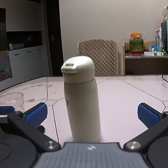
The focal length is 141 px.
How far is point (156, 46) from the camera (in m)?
1.30
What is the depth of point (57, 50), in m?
3.29
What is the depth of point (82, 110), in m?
0.26
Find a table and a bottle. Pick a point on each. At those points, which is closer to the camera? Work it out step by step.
Table: at (133, 94), depth ≈ 52.8 cm
Bottle: at (82, 100), depth ≈ 25.2 cm
Compare the depths: 25.2 < 52.8
Closer to the camera: bottle
